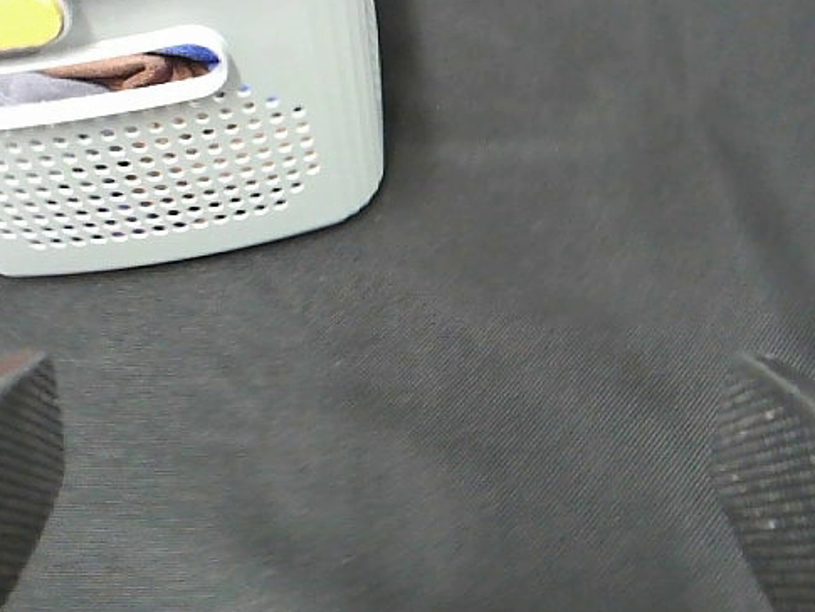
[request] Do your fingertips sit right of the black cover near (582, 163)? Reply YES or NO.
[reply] NO
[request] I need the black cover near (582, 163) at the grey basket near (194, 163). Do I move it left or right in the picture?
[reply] Left
